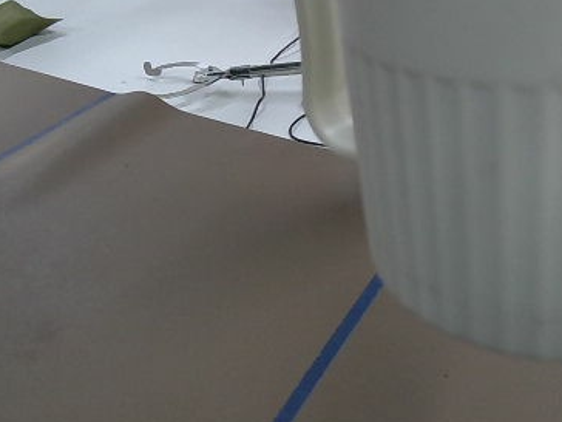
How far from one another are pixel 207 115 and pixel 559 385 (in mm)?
645

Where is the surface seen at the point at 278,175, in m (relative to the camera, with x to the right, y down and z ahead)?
(-0.002, -0.033, 0.661)

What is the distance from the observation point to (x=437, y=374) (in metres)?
0.46

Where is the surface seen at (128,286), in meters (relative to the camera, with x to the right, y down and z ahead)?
(-0.113, 0.056, 0.537)

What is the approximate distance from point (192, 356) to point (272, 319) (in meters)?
0.06

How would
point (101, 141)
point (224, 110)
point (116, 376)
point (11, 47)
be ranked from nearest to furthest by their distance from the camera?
1. point (116, 376)
2. point (101, 141)
3. point (224, 110)
4. point (11, 47)

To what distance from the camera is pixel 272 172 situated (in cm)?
66.7

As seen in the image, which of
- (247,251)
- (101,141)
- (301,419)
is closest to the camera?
(301,419)

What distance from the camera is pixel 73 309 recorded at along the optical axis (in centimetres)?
51.8

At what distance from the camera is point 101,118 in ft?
2.50

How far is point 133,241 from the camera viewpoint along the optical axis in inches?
22.98

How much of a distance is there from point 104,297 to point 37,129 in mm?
292

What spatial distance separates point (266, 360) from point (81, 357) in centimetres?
12.2

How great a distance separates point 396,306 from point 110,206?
0.27 m

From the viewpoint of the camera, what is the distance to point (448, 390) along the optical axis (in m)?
0.45

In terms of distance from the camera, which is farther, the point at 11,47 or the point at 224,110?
the point at 11,47

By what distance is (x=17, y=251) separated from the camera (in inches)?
22.64

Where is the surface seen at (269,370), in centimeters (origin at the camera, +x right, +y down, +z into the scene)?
(-0.7, 10.2, 46.7)

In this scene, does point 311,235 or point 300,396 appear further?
point 311,235

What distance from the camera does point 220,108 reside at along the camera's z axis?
100.1cm

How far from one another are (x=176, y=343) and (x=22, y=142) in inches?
13.38

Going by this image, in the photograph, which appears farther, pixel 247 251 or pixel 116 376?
pixel 247 251

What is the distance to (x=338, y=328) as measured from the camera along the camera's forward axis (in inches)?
19.58
